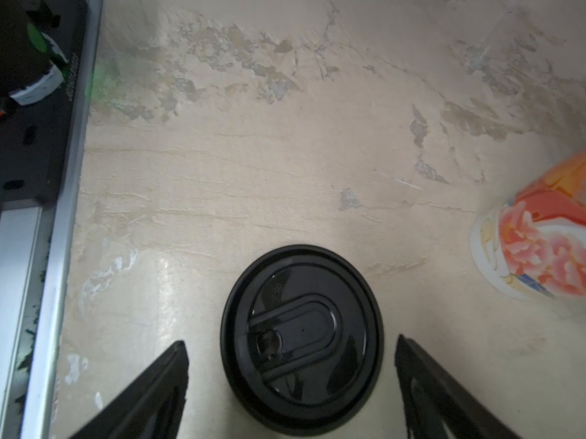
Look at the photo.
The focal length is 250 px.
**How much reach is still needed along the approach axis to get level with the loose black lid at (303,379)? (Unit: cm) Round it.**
1 cm.

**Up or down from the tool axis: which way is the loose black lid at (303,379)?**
Down.

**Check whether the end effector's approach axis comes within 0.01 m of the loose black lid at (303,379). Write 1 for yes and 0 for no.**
0

